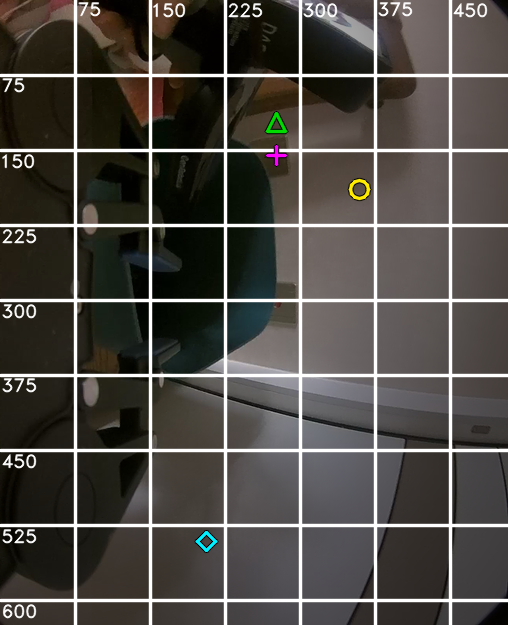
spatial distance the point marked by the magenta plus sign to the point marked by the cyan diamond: 619 mm
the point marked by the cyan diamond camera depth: 280 mm
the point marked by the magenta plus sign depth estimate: 491 mm
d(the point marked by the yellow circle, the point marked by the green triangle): 207 mm
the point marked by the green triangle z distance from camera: 472 mm
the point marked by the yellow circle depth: 435 mm
